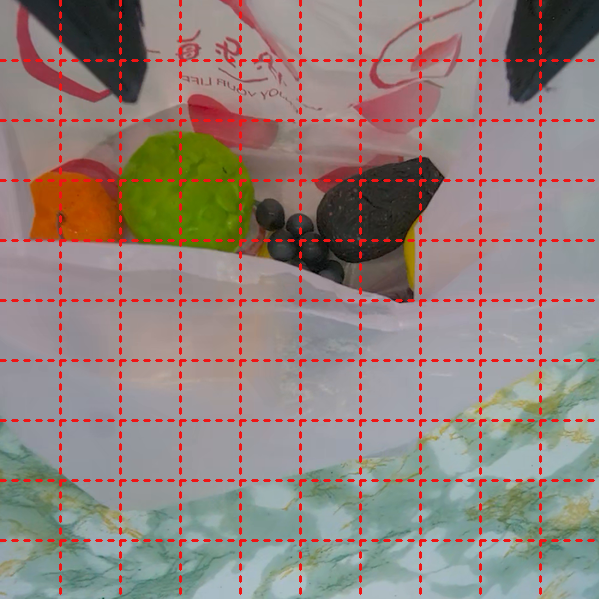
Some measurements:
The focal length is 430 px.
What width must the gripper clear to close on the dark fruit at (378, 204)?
0.046 metres
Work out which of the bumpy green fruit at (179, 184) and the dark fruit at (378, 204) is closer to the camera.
The bumpy green fruit
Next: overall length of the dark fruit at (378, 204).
0.081 metres
